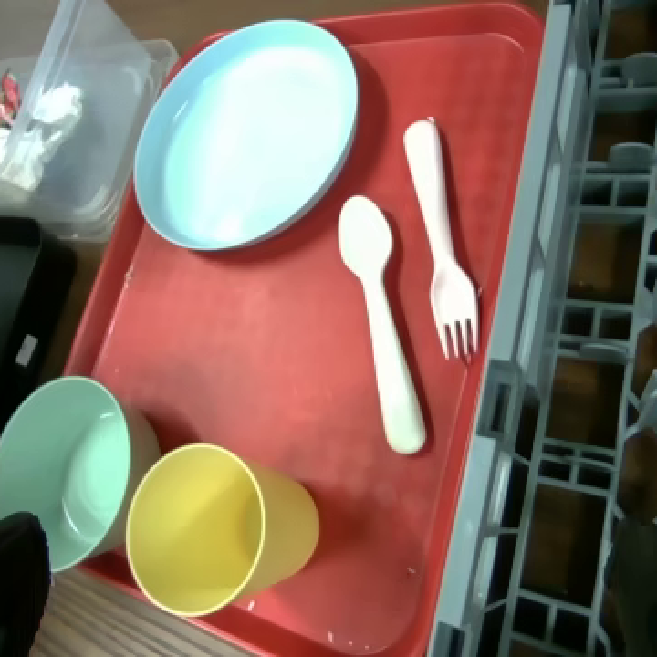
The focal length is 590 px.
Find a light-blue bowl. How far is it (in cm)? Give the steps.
Position in the image: (247, 137)
Endpoints: (164, 237), (331, 37)
Size in pixels = sqrt((331 - 164)^2 + (237 - 37)^2) = 261 px
Real size ≈ 18.3 cm
Distance from the camera = focal length * real size / size in pixels = 590 * 18.3 / 261 = 41.4 cm
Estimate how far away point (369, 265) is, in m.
0.36
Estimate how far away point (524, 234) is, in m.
0.23
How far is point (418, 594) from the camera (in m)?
0.30
